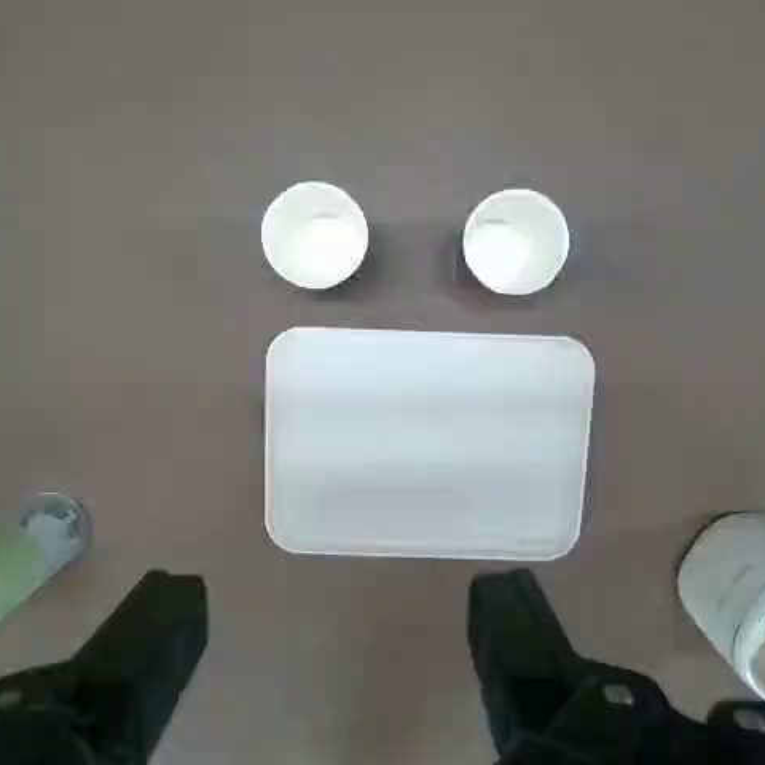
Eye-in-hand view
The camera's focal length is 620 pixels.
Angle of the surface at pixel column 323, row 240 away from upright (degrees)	79°
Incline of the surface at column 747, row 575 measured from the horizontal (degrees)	90°
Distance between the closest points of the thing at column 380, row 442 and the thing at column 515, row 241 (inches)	1.5 inches
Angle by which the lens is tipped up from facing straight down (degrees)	8°
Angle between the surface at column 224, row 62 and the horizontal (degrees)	0°
